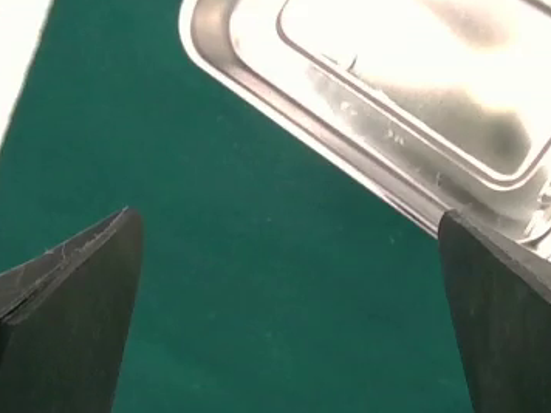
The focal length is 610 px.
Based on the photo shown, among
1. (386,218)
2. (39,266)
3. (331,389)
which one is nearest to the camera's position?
(39,266)

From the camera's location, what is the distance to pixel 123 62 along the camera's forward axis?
41.1cm

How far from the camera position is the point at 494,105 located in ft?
1.064

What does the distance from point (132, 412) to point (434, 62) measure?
31.2 cm

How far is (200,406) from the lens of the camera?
41.9 centimetres

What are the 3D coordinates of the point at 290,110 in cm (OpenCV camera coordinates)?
(0.9, -5.9, 36.9)

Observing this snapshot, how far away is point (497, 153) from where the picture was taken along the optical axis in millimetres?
327

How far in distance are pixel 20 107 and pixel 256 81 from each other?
7.58 inches

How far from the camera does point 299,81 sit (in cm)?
36.4

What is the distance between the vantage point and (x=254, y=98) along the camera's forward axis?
33.7cm

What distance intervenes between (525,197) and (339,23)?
0.144 m

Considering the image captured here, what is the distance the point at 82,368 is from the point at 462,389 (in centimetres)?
28.6

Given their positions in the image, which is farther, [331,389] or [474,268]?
[331,389]

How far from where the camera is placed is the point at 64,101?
43.4cm

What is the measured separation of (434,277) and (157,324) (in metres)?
0.190

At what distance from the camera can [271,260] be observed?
1.270 feet

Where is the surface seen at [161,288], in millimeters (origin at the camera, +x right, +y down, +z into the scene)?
(-76, 54, 420)

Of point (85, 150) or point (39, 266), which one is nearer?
point (39, 266)

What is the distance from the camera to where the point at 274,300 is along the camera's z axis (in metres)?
0.389

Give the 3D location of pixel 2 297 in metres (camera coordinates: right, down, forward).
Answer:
(-0.041, 0.013, 0.093)

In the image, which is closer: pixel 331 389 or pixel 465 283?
pixel 465 283

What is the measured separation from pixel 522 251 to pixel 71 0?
396 millimetres

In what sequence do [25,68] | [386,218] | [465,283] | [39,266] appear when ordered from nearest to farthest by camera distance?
[39,266] → [465,283] → [386,218] → [25,68]
